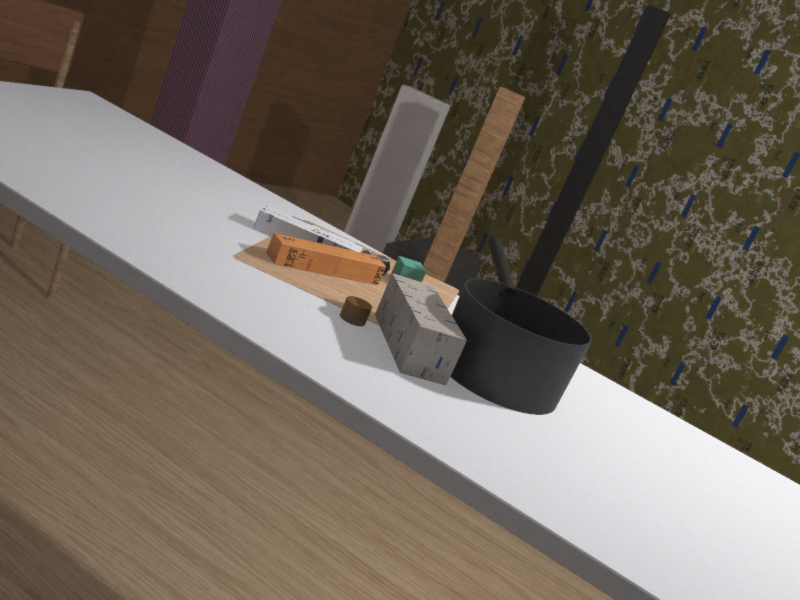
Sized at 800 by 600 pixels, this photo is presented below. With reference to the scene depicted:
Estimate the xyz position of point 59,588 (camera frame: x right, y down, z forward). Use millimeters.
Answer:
(-683, 579, 1857)

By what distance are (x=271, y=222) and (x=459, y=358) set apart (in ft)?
1.507

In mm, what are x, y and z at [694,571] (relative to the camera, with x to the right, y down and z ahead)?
(334, 308, 1051)

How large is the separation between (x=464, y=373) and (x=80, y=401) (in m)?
1.563

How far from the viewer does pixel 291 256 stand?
57.45 inches

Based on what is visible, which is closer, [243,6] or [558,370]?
[558,370]

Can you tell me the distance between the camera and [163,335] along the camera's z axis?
10.088ft

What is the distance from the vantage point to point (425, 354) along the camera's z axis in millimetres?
1243

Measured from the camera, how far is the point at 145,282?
1222 mm

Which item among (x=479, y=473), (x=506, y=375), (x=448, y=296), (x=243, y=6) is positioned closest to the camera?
(x=479, y=473)

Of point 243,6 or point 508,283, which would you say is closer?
point 508,283

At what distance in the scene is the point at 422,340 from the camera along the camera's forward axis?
123.4 cm

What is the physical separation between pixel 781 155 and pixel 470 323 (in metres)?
2.920

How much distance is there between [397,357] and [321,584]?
1114mm

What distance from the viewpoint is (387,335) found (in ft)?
4.379

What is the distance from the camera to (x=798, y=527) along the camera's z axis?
4.261 feet

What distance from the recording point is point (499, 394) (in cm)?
127.5
